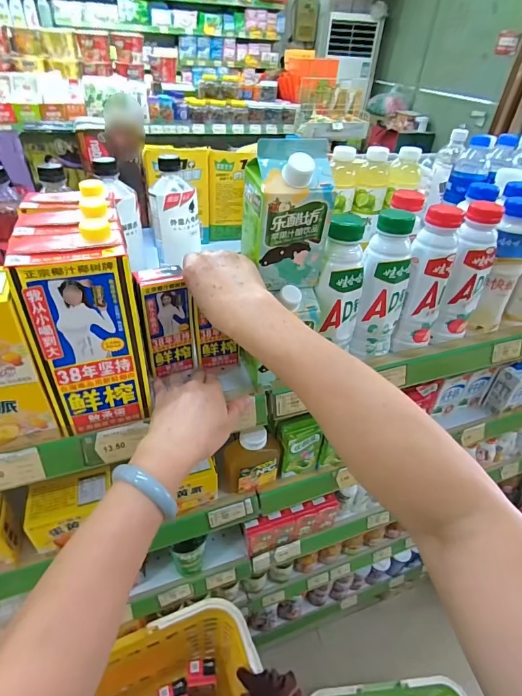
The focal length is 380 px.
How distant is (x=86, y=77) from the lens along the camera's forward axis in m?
1.74

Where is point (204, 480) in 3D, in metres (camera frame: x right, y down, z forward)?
(-0.083, 0.195, 0.565)

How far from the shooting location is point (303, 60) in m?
2.08

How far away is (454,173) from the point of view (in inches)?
27.90

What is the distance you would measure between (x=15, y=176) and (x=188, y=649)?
101.9cm

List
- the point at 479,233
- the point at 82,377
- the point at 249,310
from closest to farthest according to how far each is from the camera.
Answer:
the point at 249,310, the point at 82,377, the point at 479,233

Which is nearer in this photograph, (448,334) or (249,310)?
(249,310)

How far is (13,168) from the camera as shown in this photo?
0.64 metres

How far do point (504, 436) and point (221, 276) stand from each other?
2.959ft

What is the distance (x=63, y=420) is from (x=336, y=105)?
225.9 centimetres

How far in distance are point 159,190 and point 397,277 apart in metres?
0.34

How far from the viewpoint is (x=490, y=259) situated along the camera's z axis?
0.49 meters

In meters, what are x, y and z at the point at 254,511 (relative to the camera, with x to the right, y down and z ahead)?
(-0.011, 0.269, 0.629)

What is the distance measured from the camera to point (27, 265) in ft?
0.98

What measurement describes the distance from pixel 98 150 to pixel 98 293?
471 millimetres

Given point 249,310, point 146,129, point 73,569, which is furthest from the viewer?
point 146,129

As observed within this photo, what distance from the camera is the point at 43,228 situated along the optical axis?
355 millimetres

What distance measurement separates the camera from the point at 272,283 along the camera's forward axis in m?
0.41

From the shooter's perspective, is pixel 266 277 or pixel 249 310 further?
pixel 266 277

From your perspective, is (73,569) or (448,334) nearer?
(73,569)

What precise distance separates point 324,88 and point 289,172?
2.12 metres

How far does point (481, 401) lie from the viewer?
0.80 meters

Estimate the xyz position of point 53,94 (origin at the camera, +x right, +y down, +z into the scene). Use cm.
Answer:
(-93.2, -114.0, 172.2)
